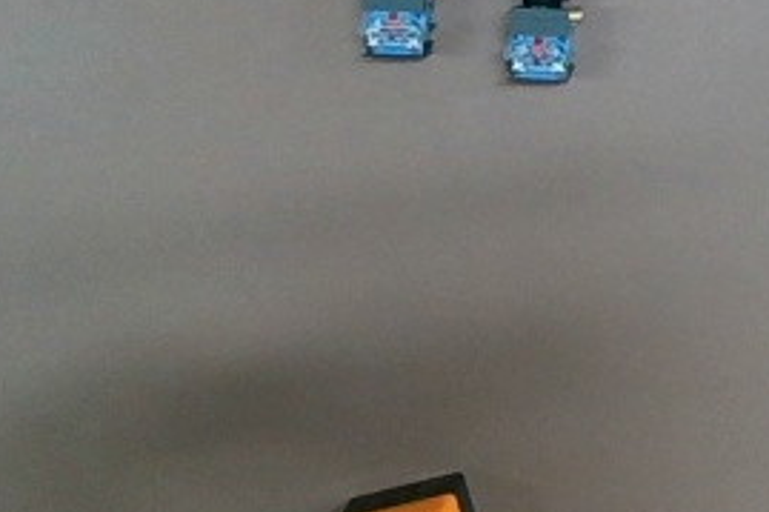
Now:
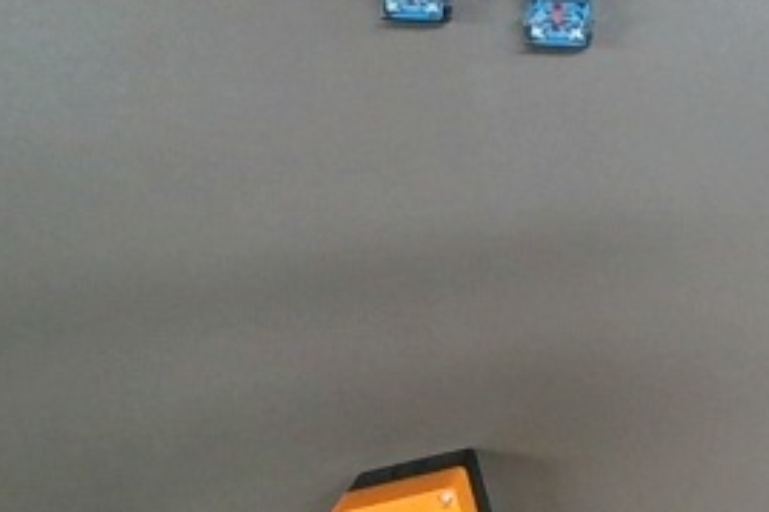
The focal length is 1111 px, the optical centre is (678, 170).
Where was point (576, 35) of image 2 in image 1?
[557, 68]
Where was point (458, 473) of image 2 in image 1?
[448, 500]
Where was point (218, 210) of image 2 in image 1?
[205, 243]
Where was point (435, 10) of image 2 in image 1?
[416, 45]
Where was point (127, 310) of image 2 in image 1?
[117, 342]
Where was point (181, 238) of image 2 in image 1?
[169, 271]
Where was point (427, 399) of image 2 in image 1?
[416, 425]
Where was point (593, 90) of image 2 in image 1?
[575, 120]
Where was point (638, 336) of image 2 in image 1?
[624, 361]
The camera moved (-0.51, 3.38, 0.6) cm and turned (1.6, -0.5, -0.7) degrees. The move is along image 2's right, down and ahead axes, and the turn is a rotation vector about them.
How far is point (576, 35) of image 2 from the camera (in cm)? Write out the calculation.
Same point in image 1: (557, 68)
Lens distortion: small
Without the rotation = (557, 68) rotated by (-1.6, 0.5, 0.7) degrees = (568, 98)
Disparity in y = 98 - 35 = 63 px
Pixels from centre = 98 - 170 = -72 px
Depth = (focal length × move down - pixels from centre × move ahead) / disparity = (1111 × 3.38 - (-72) × 0.6) / 63 = (3755.18 - (-43.2)) / 63 = 3798.38 / 63 = 60.3 cm
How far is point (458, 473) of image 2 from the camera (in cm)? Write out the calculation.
Same point in image 1: (448, 500)
Lens distortion: small
Without the rotation = (448, 500) rotated by (-1.6, 0.5, 0.7) degrees = (452, 531)
Disparity in y = 531 - 473 = 58 px
Pixels from centre = 531 - 170 = 361 px
Depth = (focal length × move down - pixels from centre × move ahead) / disparity = (1111 × 3.38 - 361 × 0.6) / 58 = (3755.18 - 216.6) / 58 = 3538.58 / 58 = 61.0 cm
